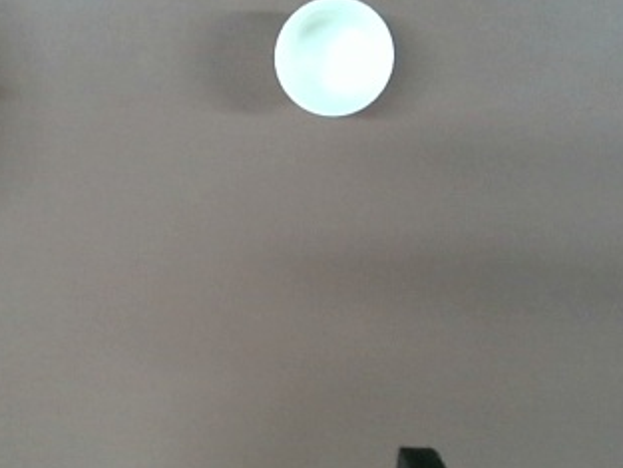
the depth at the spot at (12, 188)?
23.2 inches from the camera.
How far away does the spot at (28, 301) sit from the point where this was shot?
24.1 inches from the camera.
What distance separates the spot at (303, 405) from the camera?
Looks like 25.7 inches.
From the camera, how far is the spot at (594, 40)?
23.5 inches.
